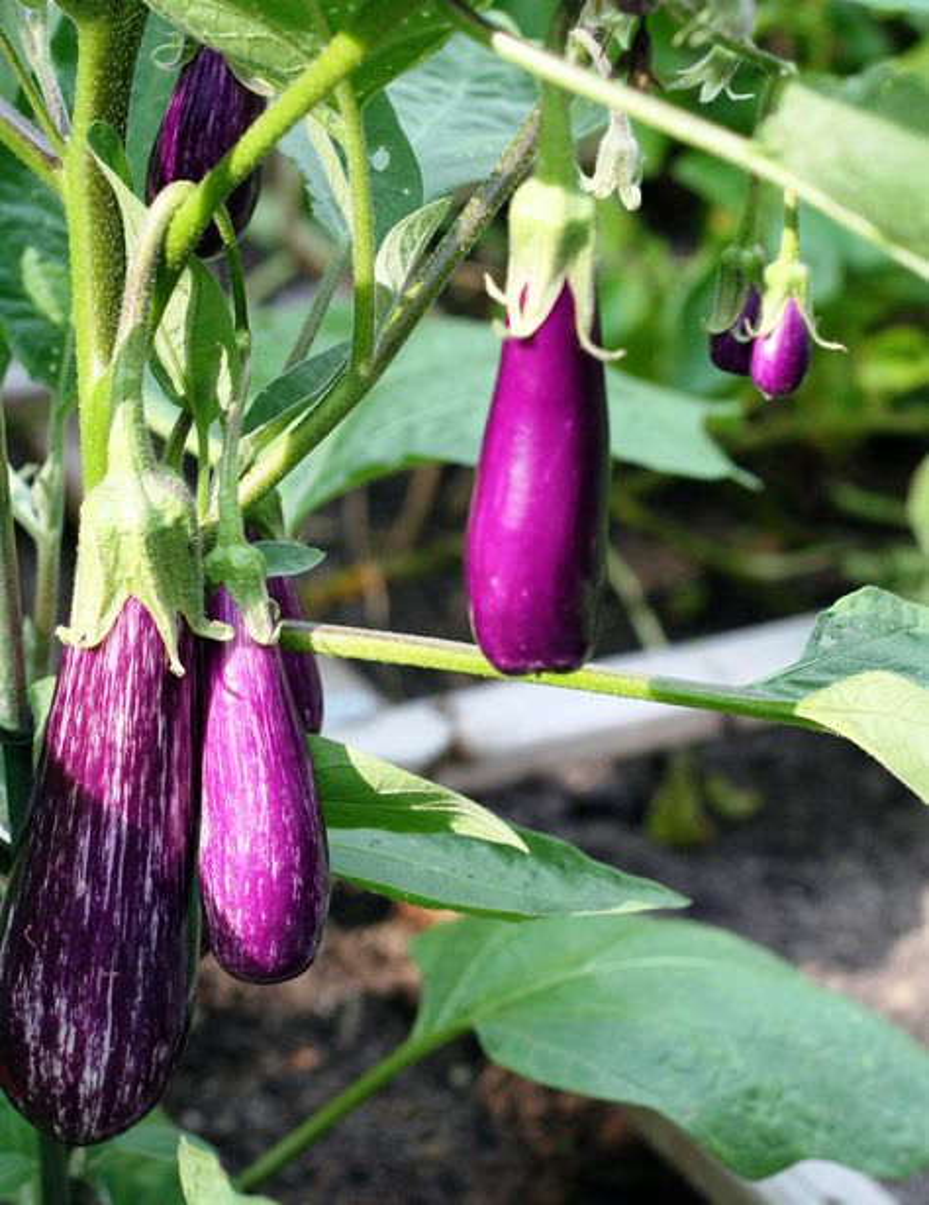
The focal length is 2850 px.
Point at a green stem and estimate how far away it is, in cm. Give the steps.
Pixel: (579, 678)
Endpoints: (281, 635), (822, 729)
Size in the image = sqrt((822 - 281)^2 + (729 - 635)^2) = 549 px
Physical size: about 16.1 cm
Depth = focal length * physical size / size in the image = 2850 * 16.1 / 549 = 83.6 cm
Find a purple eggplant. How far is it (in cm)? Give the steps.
Pixel: (255, 812)
Endpoints: (224, 588), (271, 980)
Size in the image = sqrt((271 - 224)^2 + (980 - 588)^2) = 395 px
Physical size: about 11.0 cm
Depth = focal length * physical size / size in the image = 2850 * 11.0 / 395 = 79.4 cm
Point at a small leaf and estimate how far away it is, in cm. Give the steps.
Pixel: (459, 847)
Endpoints: (322, 796), (679, 906)
Size in the image = sqrt((679 - 322)^2 + (906 - 796)^2) = 374 px
Physical size: about 13.1 cm
Depth = focal length * physical size / size in the image = 2850 * 13.1 / 374 = 99.8 cm
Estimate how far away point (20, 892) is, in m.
0.807
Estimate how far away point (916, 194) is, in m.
0.636
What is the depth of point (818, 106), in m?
0.648
